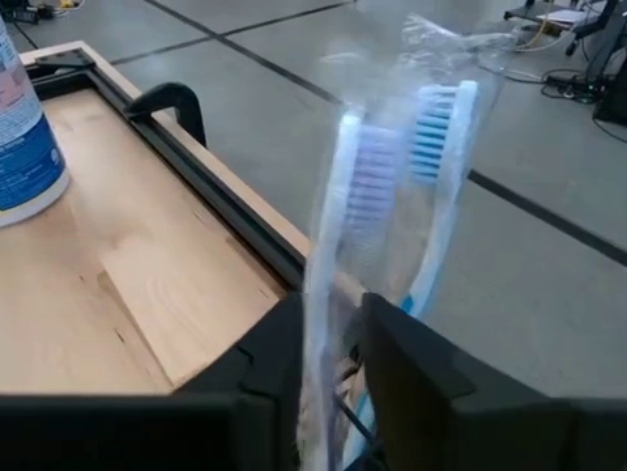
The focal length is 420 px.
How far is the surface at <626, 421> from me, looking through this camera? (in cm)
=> 3.6 cm
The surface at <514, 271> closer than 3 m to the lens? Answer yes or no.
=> yes
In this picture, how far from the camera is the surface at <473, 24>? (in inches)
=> 122.6 in
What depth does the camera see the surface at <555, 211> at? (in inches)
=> 66.5 in
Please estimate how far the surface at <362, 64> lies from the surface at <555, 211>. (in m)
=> 1.513 m
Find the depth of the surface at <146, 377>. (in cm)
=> 24.8 cm
